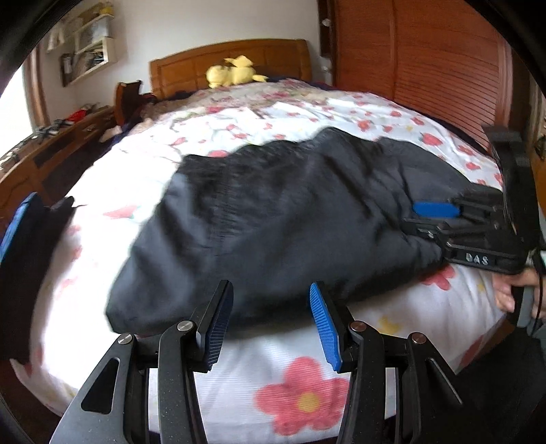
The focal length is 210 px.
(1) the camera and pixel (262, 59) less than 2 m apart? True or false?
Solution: True.
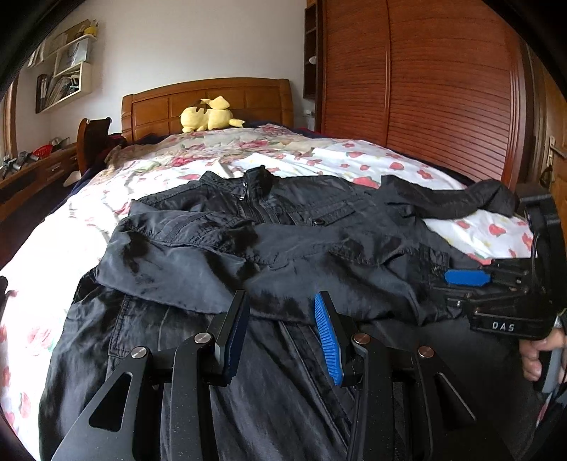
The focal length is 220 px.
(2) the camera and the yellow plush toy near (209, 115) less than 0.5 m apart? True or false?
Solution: False.
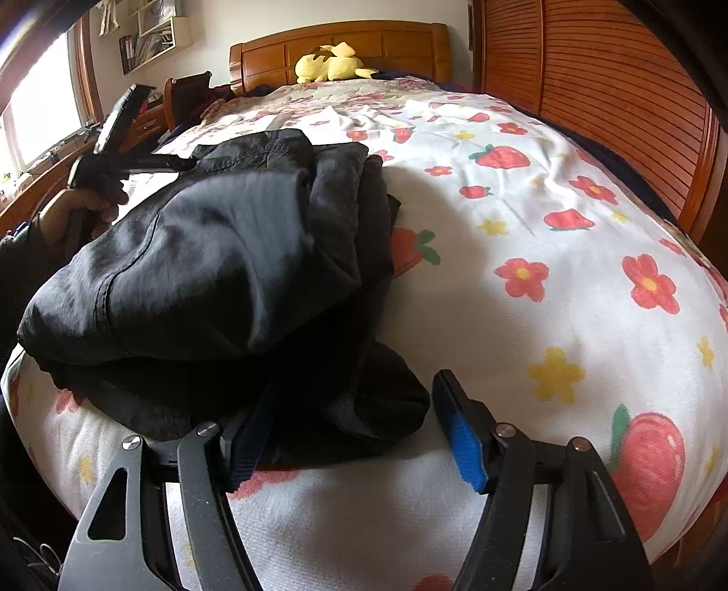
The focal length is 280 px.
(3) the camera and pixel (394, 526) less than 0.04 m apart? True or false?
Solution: False.
